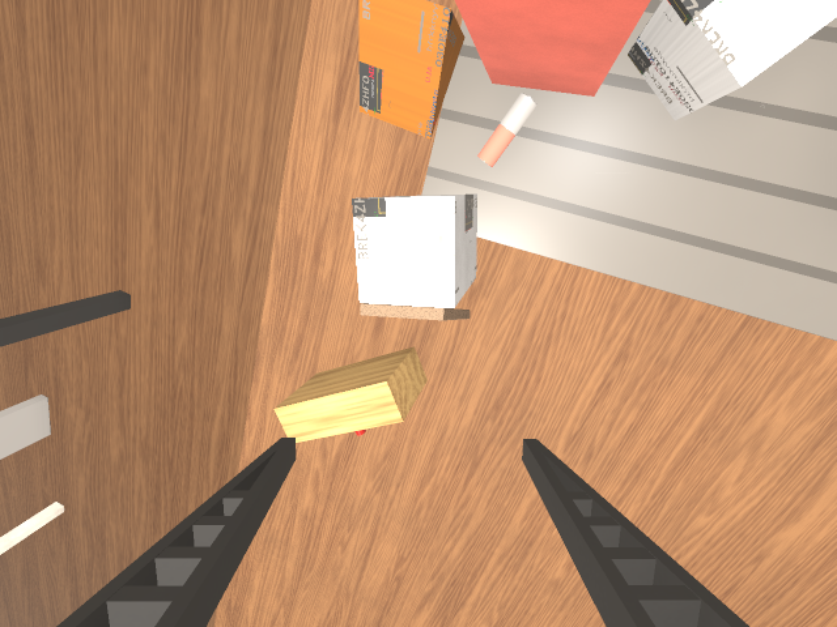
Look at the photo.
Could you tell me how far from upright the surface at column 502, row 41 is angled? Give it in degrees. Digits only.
0

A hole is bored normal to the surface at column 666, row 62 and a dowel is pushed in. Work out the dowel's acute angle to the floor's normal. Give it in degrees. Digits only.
90

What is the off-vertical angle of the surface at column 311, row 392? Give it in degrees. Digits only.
0

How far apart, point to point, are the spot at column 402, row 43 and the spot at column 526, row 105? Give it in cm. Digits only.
9.4

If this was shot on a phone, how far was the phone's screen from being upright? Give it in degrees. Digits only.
66

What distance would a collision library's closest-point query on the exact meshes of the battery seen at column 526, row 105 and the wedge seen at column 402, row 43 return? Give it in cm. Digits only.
4.1

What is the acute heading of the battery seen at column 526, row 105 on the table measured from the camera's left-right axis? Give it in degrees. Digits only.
55

